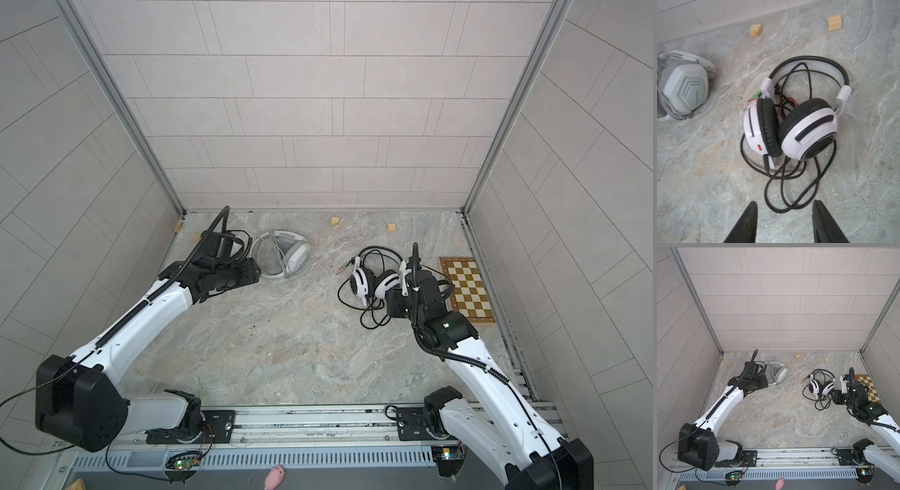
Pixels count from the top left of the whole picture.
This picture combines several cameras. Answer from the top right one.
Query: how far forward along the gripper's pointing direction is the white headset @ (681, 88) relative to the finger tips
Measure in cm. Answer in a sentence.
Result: The approach-axis offset between the TCP and the white headset @ (681, 88) is 25.0 centimeters.
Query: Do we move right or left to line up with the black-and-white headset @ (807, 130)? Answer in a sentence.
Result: Relative to my fingers, the black-and-white headset @ (807, 130) is on my right.
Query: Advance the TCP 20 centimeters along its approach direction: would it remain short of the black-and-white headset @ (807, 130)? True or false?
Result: False.
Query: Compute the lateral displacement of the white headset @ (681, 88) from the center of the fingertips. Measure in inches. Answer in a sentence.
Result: The lateral shift required before the jaws line up with the white headset @ (681, 88) is 8.8 inches left.
